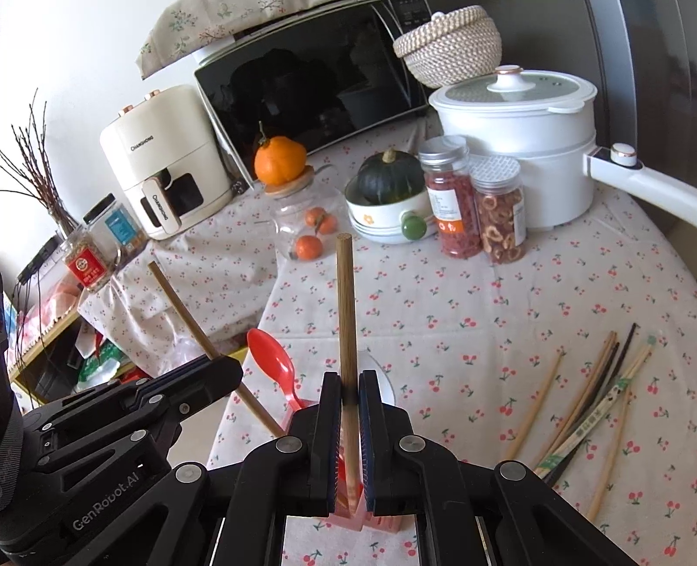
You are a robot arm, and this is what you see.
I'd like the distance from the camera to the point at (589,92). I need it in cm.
24
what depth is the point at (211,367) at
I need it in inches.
5
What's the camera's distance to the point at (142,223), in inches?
23
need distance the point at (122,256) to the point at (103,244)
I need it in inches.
2
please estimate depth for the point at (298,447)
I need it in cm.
7
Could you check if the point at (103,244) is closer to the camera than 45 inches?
yes
